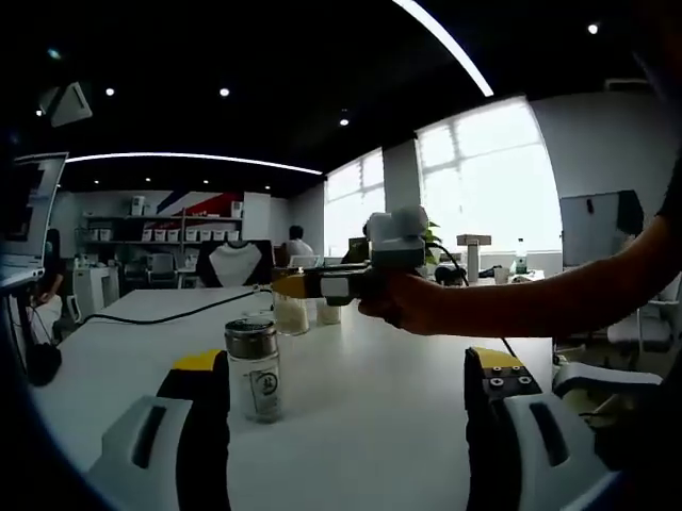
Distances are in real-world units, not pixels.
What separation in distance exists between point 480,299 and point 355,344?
21.3 cm

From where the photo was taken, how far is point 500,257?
190.1 cm

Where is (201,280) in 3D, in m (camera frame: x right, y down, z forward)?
(-0.795, 0.142, 1.021)

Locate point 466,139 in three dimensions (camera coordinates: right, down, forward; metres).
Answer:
(1.421, -1.382, 2.178)

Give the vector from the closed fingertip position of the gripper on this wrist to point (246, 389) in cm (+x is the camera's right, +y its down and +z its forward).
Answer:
(-7.8, 5.6, 1.6)

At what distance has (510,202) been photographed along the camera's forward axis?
1.828 metres

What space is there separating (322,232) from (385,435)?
4465 mm

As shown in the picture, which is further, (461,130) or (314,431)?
(461,130)

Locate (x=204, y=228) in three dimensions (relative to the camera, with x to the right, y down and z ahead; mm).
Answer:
(-3155, -568, 4136)

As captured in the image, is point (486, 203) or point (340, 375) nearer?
point (340, 375)

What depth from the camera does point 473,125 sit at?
206.2 cm

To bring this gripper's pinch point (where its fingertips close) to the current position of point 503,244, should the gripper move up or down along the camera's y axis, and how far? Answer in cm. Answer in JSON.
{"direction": "up", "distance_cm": 15.4}

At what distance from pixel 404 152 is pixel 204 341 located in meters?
3.206

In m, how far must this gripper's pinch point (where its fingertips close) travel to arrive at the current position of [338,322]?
0.348

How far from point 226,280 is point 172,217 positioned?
13.646 ft

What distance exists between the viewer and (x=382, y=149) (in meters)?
3.219

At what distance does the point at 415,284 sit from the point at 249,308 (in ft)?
1.668

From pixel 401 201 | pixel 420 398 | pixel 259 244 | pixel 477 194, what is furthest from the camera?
pixel 401 201

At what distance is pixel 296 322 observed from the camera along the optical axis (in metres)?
0.380

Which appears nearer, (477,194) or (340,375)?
(340,375)

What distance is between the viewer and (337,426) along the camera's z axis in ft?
0.482

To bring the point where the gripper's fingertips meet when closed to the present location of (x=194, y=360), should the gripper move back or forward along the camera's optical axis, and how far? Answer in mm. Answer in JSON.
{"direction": "back", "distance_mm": 45}

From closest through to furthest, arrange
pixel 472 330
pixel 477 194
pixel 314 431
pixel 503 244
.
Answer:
pixel 314 431
pixel 472 330
pixel 503 244
pixel 477 194

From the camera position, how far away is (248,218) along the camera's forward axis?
4779mm

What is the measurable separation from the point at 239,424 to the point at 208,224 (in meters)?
5.115

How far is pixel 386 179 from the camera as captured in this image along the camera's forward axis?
10.405ft

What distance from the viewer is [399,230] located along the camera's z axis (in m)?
0.241
